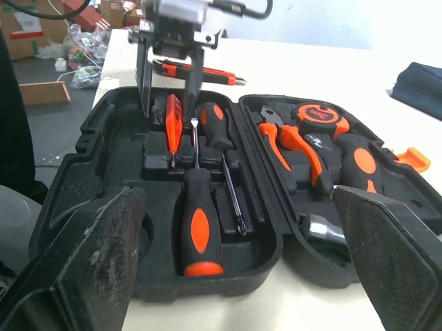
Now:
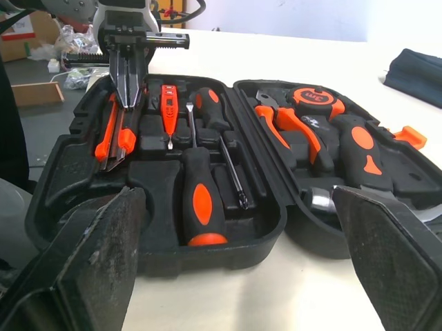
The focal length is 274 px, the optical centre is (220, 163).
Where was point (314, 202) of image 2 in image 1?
[311, 229]
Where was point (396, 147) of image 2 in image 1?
[398, 171]
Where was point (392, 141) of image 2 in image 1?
[395, 165]
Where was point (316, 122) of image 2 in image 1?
[319, 141]
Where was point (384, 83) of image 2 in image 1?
[391, 95]
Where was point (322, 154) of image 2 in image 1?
[323, 176]
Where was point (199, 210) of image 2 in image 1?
[196, 237]
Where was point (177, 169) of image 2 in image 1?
[178, 192]
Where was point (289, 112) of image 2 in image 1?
[292, 130]
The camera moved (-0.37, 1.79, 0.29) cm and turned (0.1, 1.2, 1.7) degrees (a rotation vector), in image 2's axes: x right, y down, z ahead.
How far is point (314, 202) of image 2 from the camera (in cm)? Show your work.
Match in image 1: (311, 229)
Lens distortion: small
Without the rotation = (311, 229) rotated by (-0.1, -1.2, -1.7) degrees = (307, 226)
Shift in y = 226 − 202 = 24 px
Pixels from centre = 226 − 163 = 63 px
Depth = (focal length × move down − pixels from centre × move ahead) ÷ shift = (274 × 1.79 − 63 × 0.29) ÷ 24 = (490.46 − 18.27) ÷ 24 = 472.19 ÷ 24 = 19.7 cm
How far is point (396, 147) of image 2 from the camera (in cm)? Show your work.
Match in image 1: (398, 171)
Lens distortion: small
Without the rotation = (398, 171) rotated by (-0.1, -1.2, -1.7) degrees = (390, 166)
Shift in y = 166 − 147 = 19 px
Pixels from centre = 166 − 163 = 3 px
Depth = (focal length × move down − pixels from centre × move ahead) ÷ shift = (274 × 1.79 − 3 × 0.29) ÷ 19 = (490.46 − 0.87) ÷ 19 = 489.59 ÷ 19 = 25.8 cm
